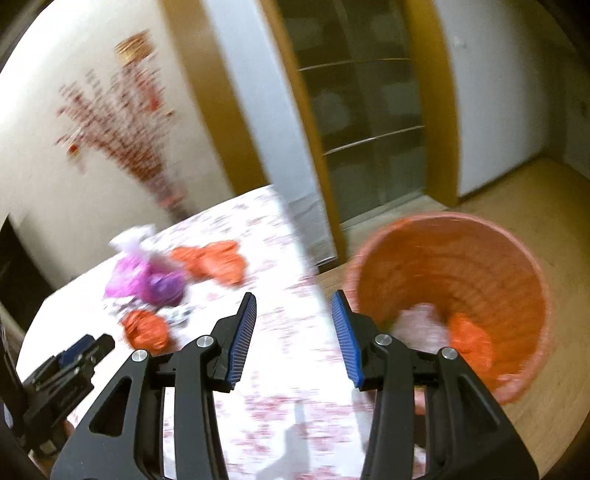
is the orange plastic lattice basket @ (454, 292) behind the spot at pixel (484, 198) depth-wise
Answer yes or no.
no
How far is the pale translucent wad @ (420, 318) from the orange bag @ (472, 343)? Tell me briefly.
Around 109 mm.
Checking: how far is the spot at pixel (236, 95) from my camera right now? Tell me briefly.
That's 719 mm.
Say how far the spot at pixel (402, 351) is from the orange plastic lattice basket @ (454, 292). Tell me briefly.
I get 383 mm.
